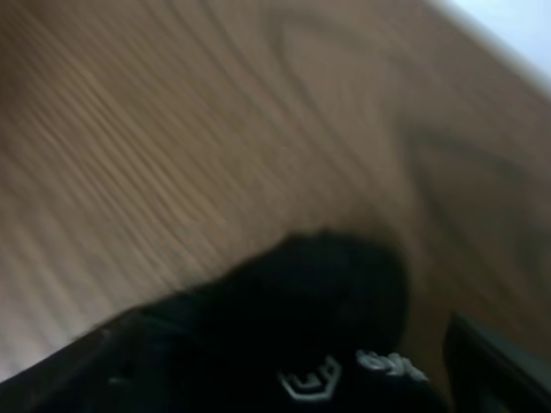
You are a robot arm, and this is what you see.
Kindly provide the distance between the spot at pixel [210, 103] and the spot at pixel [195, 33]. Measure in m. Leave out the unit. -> 0.050
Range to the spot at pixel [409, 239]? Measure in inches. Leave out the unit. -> 7.7
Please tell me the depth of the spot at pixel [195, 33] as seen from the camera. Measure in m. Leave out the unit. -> 0.227
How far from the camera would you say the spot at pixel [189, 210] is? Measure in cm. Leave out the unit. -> 19.2
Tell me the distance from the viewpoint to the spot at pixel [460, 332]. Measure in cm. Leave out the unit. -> 9.3
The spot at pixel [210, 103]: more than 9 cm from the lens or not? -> Yep
